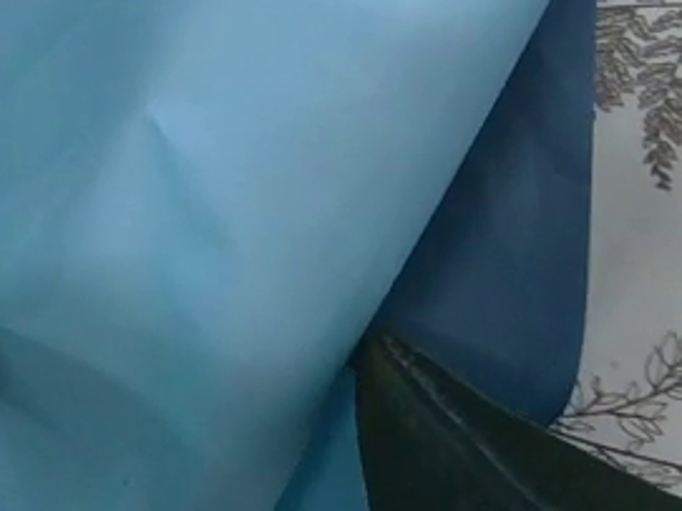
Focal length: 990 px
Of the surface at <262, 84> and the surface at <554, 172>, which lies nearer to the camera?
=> the surface at <262, 84>
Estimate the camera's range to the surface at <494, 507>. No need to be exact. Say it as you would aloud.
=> eighty-nine millimetres
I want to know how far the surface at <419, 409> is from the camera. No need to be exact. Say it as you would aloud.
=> one hundred fifteen millimetres
